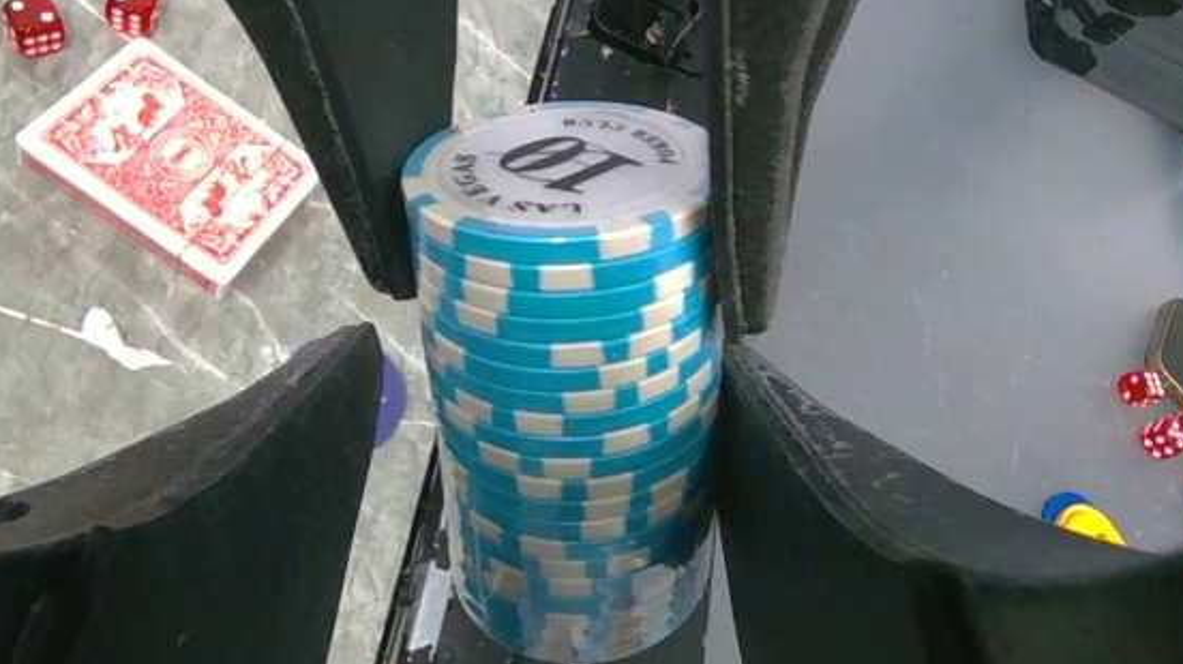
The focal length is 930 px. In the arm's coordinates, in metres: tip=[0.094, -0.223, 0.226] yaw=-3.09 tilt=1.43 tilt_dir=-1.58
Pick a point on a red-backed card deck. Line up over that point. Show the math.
Red-backed card deck: pixel (146, 144)
Where the gripper would land: (538, 349)
Offset right in the image ≈ -0.087 m
Offset up in the image ≈ 0.144 m
Image right, in the arm's axes = (cos(yaw), sin(yaw)) = (cos(-3.09), sin(-3.09)) = (-0.999, -0.052)
Image up, in the arm's axes = (-sin(yaw), cos(yaw)) = (0.052, -0.999)
Move = offset right · image right + offset up · image up = -0.087 · (-0.999, -0.052) + 0.144 · (0.052, -0.999) = (0.094, -0.139) m
Goal = tip + move = (0.094, -0.223) + (0.094, -0.139) = (0.188, -0.362) m
Distance to move = √(0.094² + (-0.139)²) = 0.168 m
Lined up to begin with (within 0.02 m)? 0.168 ≥ 0.02, so no
